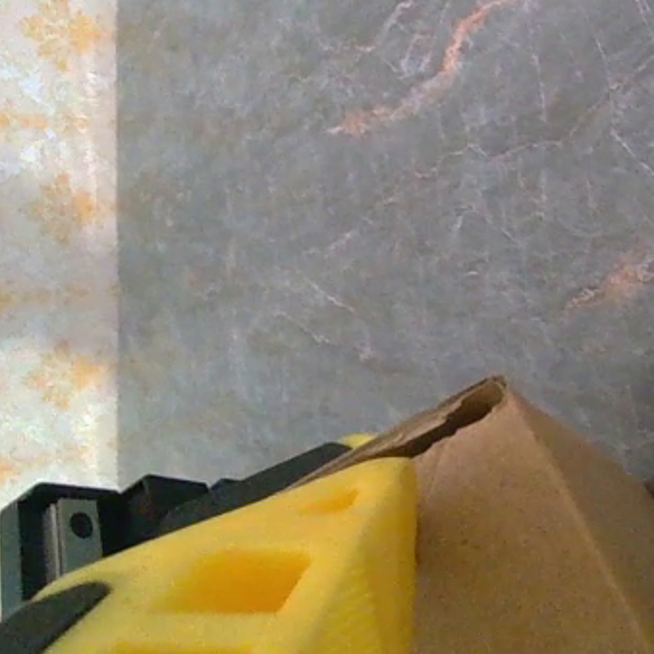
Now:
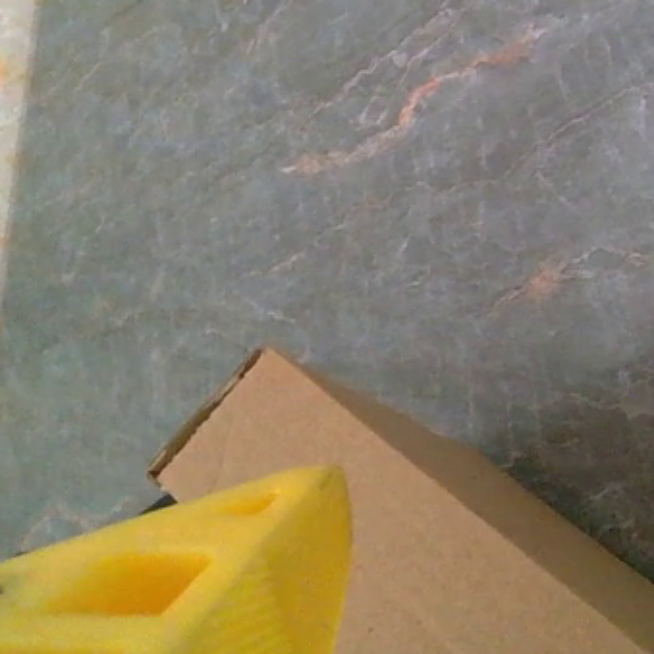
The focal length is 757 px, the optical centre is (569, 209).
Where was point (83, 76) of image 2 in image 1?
[155, 32]
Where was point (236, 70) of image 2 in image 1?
[279, 14]
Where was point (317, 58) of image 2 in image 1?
out of view
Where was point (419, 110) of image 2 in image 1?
[465, 51]
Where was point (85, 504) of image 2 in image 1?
[195, 478]
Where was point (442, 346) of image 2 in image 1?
[507, 354]
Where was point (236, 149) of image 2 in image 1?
[286, 107]
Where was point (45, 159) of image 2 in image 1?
[134, 123]
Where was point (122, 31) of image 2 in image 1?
out of view
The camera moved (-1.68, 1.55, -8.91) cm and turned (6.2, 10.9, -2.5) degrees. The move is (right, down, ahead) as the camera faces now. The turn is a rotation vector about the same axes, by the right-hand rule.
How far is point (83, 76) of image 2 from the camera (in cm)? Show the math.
Match in image 1: (155, 32)
Lens distortion: small
With the camera's turn undone = (155, 32) rotated by (-6.2, -10.9, 2.5) degrees = (-36, 76)
Shift in x = -36 - 83 = -119 px
Pixels from centre = -36 - 569 = -605 px
Depth = (focal length · move right - pixels from centre · move ahead) / shift = (757 · (-1.68) - (-605) · (-8.91)) / (-119) = (-1271.76 - 5390.55) / (-119) = -6662.31 / (-119) = 56.0 cm
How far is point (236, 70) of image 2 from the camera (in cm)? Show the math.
Match in image 1: (279, 14)
Lens distortion: small
With the camera's turn undone = (279, 14) rotated by (-6.2, -10.9, 2.5) degrees = (116, 69)
Shift in x = 116 - 236 = -120 px
Pixels from centre = 116 - 569 = -453 px
Depth = (focal length · move right - pixels from centre · move ahead) / shift = (757 · (-1.68) - (-453) · (-8.91)) / (-120) = (-1271.76 - 4036.23) / (-120) = -5307.99 / (-120) = 44.2 cm
